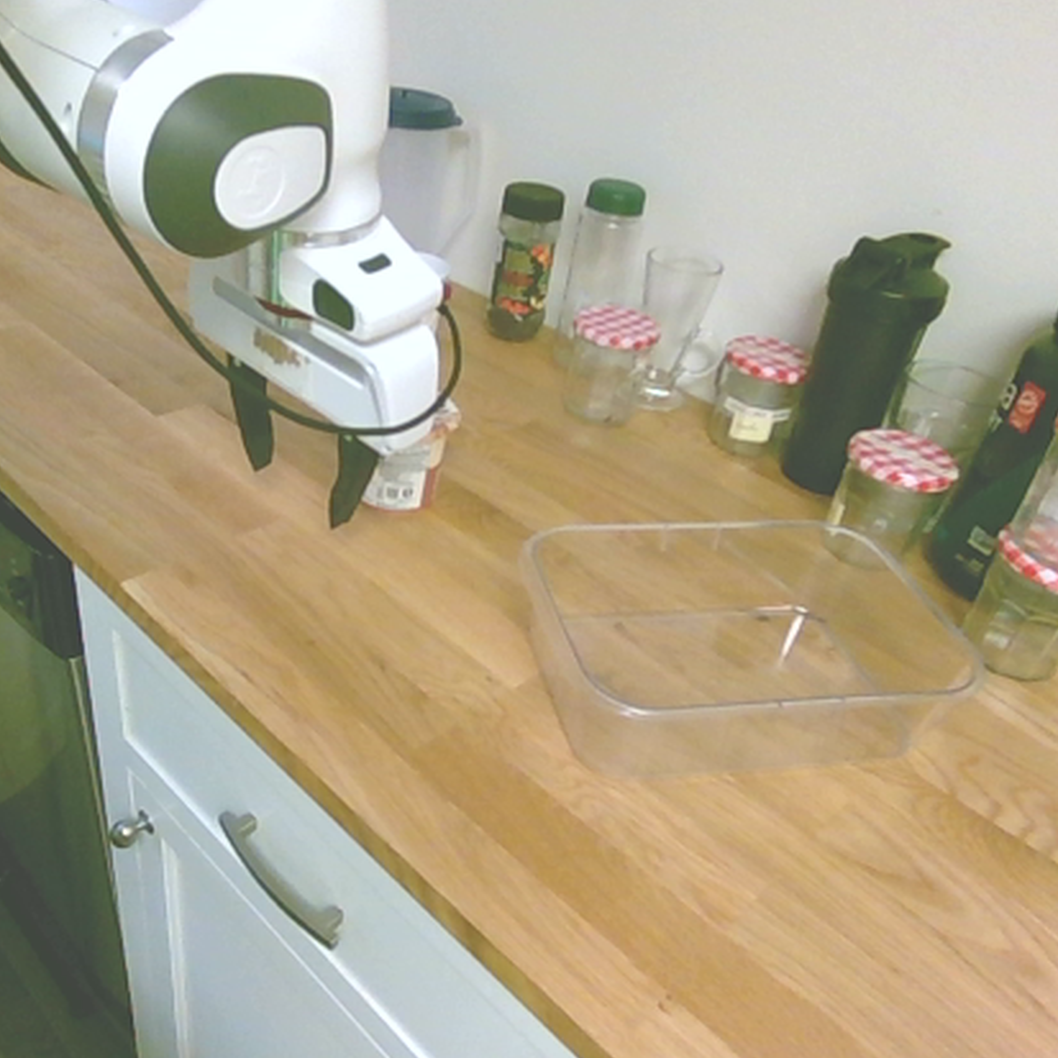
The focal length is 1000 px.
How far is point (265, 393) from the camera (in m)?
0.696
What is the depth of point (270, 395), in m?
0.701
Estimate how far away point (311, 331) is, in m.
0.603
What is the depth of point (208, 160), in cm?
43.7
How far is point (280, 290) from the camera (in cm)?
56.5
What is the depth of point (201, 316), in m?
0.672
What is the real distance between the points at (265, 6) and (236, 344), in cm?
23.6
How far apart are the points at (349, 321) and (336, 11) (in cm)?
14.7
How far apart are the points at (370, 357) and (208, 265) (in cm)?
15.2
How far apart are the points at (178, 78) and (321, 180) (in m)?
0.084
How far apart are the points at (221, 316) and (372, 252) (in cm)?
14.0
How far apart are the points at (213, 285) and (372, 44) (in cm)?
20.5
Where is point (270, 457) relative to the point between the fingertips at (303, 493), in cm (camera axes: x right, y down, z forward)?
-2.6, -2.8, 1.5
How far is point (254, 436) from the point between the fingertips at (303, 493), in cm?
5.3
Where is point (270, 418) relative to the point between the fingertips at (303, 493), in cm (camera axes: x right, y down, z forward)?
-2.3, -5.2, -0.9
